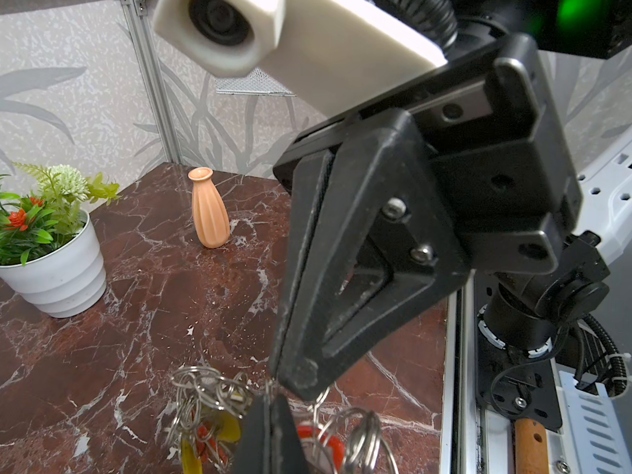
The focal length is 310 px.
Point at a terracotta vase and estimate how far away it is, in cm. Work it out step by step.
Position in the image: (208, 209)
Endpoints: (199, 167), (217, 247)
Apparent size = √((217 − 199)² + (247 − 167)²) = 82 px
Physical size ≈ 13.2 cm
Distance = focal length × physical size / apparent size = 310 × 13.2 / 82 = 49.9 cm
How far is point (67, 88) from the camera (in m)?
0.625
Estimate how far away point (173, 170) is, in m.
0.812
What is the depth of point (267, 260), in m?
0.523
